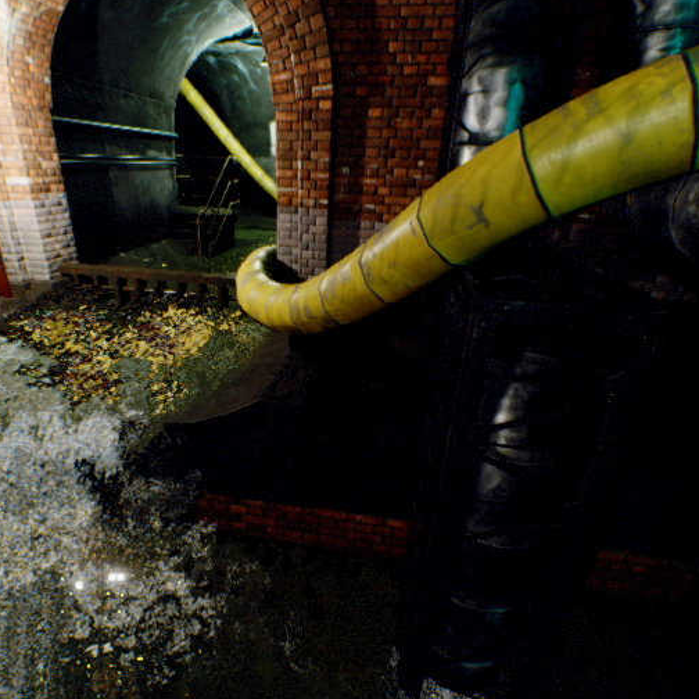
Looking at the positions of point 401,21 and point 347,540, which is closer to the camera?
point 347,540

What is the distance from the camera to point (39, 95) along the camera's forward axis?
539 centimetres

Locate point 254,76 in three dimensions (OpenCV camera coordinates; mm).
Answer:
(-2769, -7741, 12862)

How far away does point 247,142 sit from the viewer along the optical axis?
14288 millimetres

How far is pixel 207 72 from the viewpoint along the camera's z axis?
12970 mm

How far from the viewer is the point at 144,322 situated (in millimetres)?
6136

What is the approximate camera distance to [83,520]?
4.45 m

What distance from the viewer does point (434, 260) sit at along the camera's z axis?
2231mm

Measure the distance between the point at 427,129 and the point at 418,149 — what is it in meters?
0.19

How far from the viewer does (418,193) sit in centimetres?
489

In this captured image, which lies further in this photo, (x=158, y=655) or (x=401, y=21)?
(x=158, y=655)

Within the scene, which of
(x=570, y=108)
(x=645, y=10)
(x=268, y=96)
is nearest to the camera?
(x=570, y=108)

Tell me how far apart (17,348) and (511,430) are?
5.20 meters

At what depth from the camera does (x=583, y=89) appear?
14.5 ft

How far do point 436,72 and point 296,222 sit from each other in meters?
2.01

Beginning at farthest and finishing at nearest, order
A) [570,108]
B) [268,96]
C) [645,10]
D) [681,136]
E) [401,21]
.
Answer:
[268,96], [401,21], [645,10], [570,108], [681,136]

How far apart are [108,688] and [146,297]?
515 centimetres

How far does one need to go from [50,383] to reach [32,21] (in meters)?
4.11

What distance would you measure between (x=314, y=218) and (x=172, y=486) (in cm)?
315

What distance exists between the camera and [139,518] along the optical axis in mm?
4038

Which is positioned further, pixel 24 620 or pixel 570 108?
pixel 24 620

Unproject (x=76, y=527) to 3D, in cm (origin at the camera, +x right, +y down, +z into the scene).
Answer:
(-254, 166, 386)

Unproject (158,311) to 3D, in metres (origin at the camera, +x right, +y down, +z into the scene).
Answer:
(-2.67, -0.52, 6.01)
